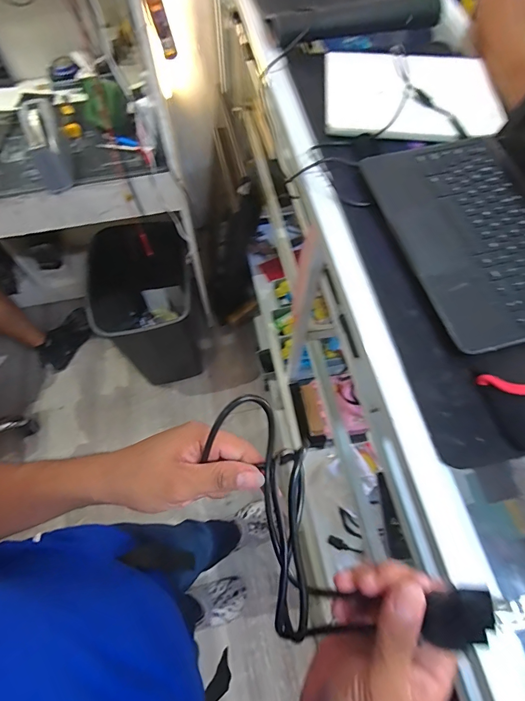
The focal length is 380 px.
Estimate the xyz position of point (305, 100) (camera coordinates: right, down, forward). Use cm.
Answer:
(7.5, -43.2, 65.6)

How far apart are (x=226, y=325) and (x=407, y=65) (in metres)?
1.134

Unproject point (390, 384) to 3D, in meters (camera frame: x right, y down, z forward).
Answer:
(0.134, 0.036, 0.398)

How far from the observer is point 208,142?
135.7 cm

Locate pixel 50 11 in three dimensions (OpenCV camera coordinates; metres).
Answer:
(-0.505, -0.805, 0.901)

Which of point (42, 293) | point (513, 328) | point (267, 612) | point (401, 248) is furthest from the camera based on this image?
point (42, 293)

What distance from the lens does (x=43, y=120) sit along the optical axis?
2.748 ft

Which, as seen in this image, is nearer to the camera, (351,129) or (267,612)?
(351,129)

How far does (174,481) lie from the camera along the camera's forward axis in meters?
0.299

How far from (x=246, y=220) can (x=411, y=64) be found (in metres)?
0.634

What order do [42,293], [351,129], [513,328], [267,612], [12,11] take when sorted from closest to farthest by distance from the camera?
1. [513,328]
2. [351,129]
3. [12,11]
4. [267,612]
5. [42,293]

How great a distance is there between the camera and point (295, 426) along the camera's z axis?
3.771ft

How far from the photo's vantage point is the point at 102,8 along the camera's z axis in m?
0.910

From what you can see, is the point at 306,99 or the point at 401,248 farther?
the point at 306,99

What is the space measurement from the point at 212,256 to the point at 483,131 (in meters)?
0.894

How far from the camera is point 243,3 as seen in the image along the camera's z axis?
0.817 m

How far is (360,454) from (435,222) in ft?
2.502

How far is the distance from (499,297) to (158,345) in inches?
54.64

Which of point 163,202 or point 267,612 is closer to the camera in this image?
point 163,202

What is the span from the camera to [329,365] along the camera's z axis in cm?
116.5

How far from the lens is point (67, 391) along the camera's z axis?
1.485 meters

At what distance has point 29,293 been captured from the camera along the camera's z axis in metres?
1.554

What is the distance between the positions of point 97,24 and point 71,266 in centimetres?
97.8
